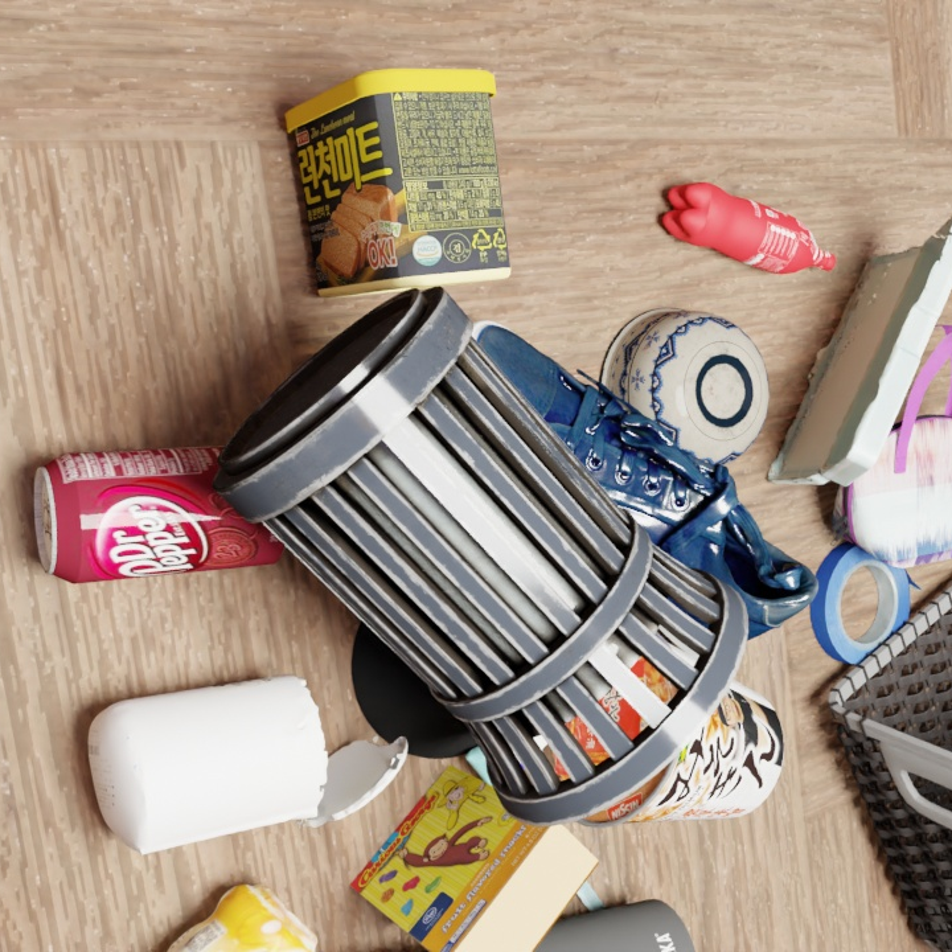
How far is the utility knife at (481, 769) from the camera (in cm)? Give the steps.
Edges: (469, 749), (598, 909)
True span parallel to the image plane ≈ 12.9 cm
Span in the image = √((598 - 469)² + (909 - 749)²) = 206 px
Focal length ≈ 1210 px
Distance from the camera = focal length × true span / span in the image = 1210 × 12.9 / 206 = 75.8 cm
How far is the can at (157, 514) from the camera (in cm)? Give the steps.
Edges: (39, 560), (277, 539)
True span parallel to the image plane ≈ 12.0 cm
Span in the image = √((277 - 39)² + (560 - 539)²) = 239 px
Distance from the camera = focal length × true span / span in the image = 1210 × 12.0 / 239 = 60.8 cm
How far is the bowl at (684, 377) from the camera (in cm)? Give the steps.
Edges: (623, 326), (759, 433)
True span parallel to the image plane ≈ 11.4 cm
Span in the image = √((759 - 623)² + (433 - 326)²) = 173 px
Distance from the camera = focal length × true span / span in the image = 1210 × 11.4 / 173 = 79.7 cm
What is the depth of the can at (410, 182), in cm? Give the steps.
Edges: (396, 68), (396, 290)
True span parallel to the image plane ≈ 11.7 cm
Span in the image = 290 - 68 = 222 px
Distance from the camera = focal length × true span / span in the image = 1210 × 11.7 / 222 = 63.8 cm
